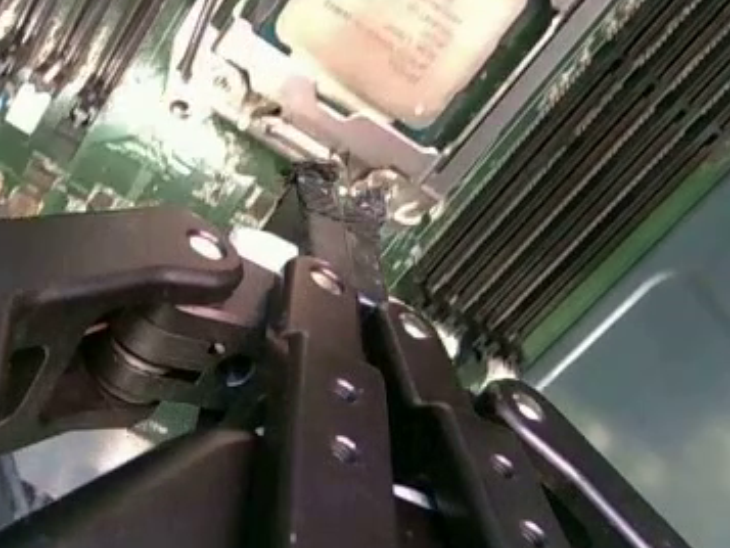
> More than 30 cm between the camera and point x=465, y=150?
No
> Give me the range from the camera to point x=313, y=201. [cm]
15.8
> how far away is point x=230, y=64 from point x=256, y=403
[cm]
10.3
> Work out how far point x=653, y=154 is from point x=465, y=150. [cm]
4.5
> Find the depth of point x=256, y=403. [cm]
10.1
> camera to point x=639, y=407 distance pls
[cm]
19.6
